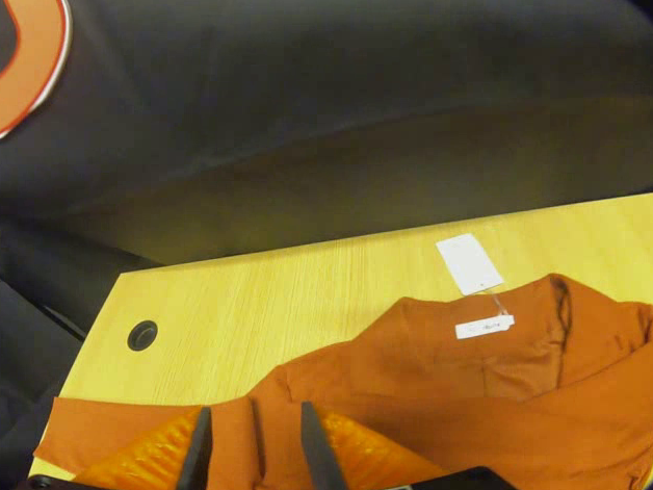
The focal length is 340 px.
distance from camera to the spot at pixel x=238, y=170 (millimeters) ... 323
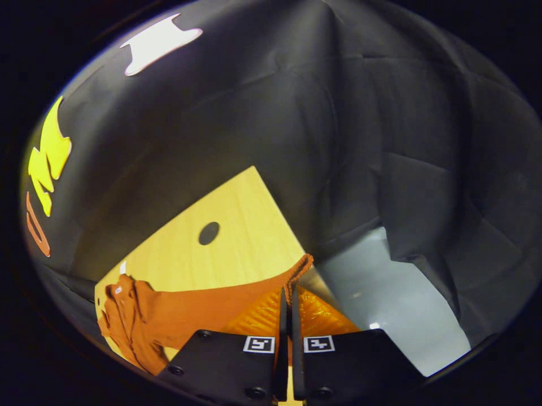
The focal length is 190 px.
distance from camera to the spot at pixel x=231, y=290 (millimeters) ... 206
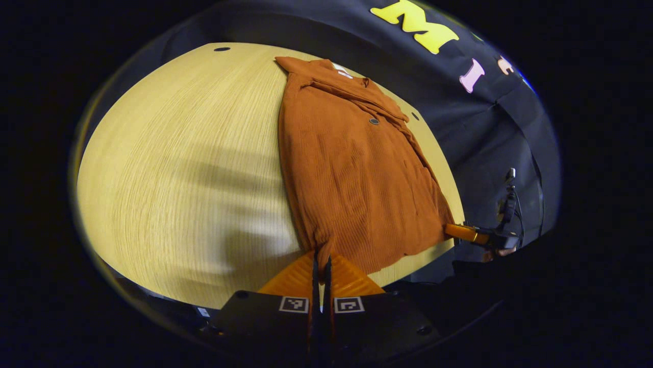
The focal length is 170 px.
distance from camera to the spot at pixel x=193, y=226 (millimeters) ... 121
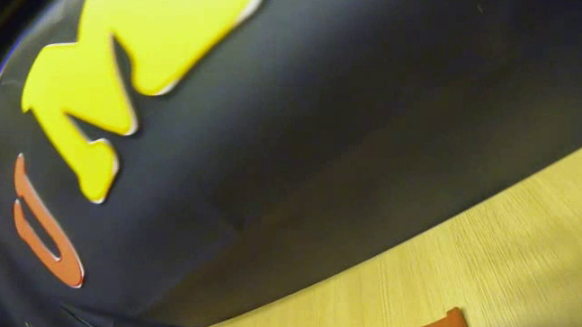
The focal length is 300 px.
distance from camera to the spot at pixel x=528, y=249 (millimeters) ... 211
